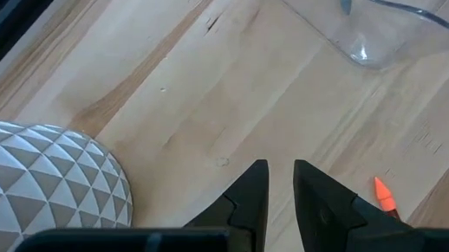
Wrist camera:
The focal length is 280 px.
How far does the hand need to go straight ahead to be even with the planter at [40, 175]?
Approximately 1.7 cm.

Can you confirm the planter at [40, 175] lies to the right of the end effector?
Nope.

